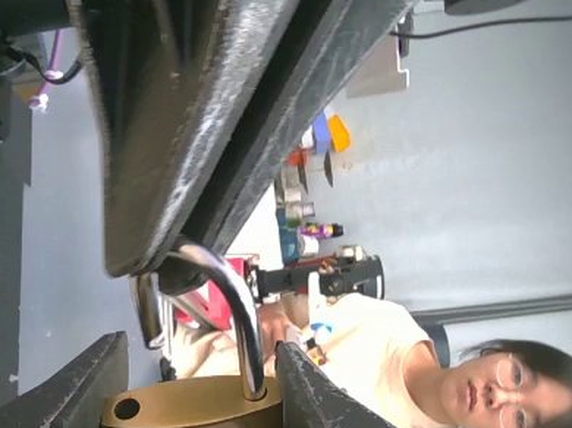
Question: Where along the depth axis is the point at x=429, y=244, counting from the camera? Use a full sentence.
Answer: The z-distance from the camera to the point at x=429, y=244 is 2.47 m.

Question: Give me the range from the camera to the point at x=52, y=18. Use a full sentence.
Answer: Along the camera's viewing axis, the point at x=52, y=18 is 0.38 m out.

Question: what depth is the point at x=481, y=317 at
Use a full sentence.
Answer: Looking through the camera, the point at x=481, y=317 is about 2.37 m away.

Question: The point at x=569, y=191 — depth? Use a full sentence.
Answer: From the viewpoint of this photo, the point at x=569, y=191 is 2.50 m away.

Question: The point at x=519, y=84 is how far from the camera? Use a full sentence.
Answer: In this image, the depth of the point at x=519, y=84 is roughly 2.66 m.

